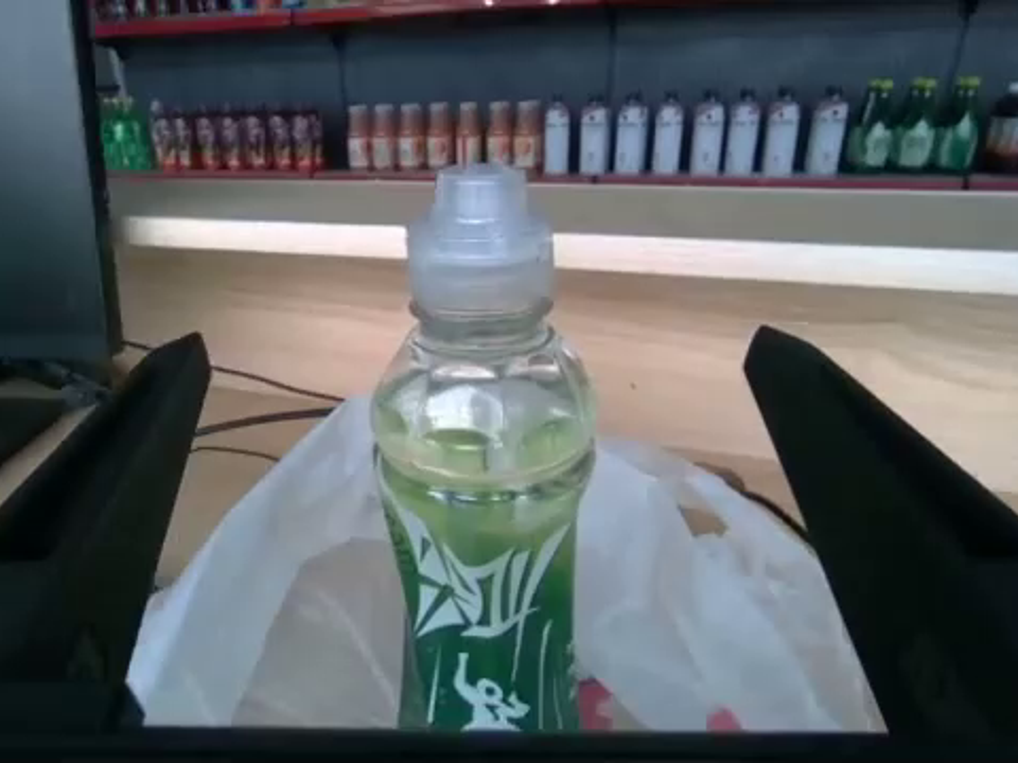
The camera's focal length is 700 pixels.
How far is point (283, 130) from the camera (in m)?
1.661
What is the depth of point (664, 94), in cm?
161.3
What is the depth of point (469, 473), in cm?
17.2
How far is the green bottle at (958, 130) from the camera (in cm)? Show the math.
Actual size ~ 19.0 cm
Edges: (953, 173), (965, 76)
Size in pixels = sqrt((965 - 953)**2 + (173 - 76)**2) = 98 px
Distance from the camera = focal length * actual size / size in pixels = 700 * 19.0 / 98 = 135.7 cm
